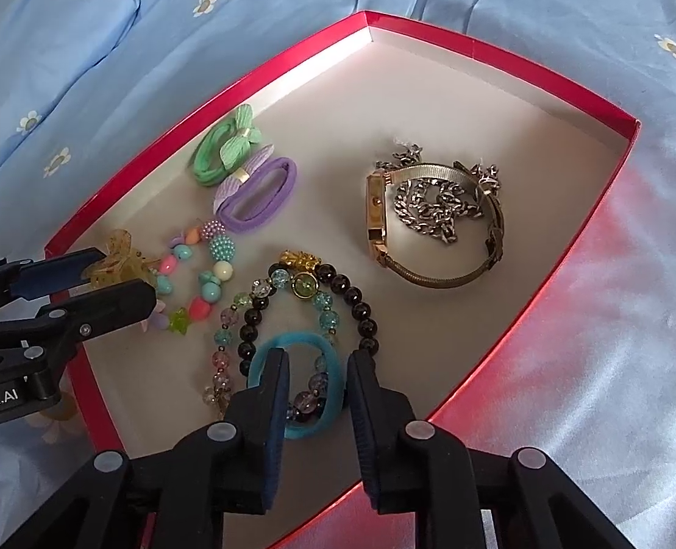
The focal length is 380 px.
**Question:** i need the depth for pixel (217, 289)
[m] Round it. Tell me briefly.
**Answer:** Measured from the camera, pixel (217, 289) is 0.17 m away.

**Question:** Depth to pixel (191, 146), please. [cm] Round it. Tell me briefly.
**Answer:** From the viewpoint of this photo, pixel (191, 146) is 21 cm away.

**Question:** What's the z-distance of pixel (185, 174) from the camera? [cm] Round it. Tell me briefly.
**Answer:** Seen from the camera, pixel (185, 174) lies at a depth of 22 cm.

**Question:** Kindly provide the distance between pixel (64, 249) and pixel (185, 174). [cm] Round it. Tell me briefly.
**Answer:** The 3D distance between pixel (64, 249) and pixel (185, 174) comes to 9 cm.

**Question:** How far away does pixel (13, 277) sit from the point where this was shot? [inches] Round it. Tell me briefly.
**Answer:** From the lens, pixel (13, 277) is about 5 in away.

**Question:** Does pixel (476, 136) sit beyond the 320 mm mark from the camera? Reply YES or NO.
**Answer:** NO

